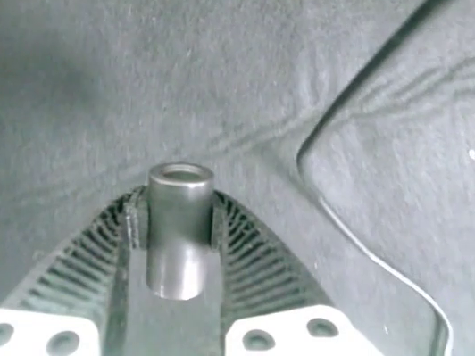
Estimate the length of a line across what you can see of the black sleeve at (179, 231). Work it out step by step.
Physical size ≈ 1.9 cm
Edges: (149, 231), (211, 231)
Apparent size = 211 - 149 = 62 px
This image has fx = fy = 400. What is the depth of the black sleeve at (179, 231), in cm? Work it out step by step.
Depth = focal length · physical size / apparent size = 400 · 1.9 / 62 = 12.3 cm
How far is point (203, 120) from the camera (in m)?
0.198
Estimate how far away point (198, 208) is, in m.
0.116
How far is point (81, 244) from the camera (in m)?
0.100
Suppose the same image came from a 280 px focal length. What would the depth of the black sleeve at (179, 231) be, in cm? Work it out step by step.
Depth = focal length · physical size / apparent size = 280 · 1.9 / 62 = 8.6 cm
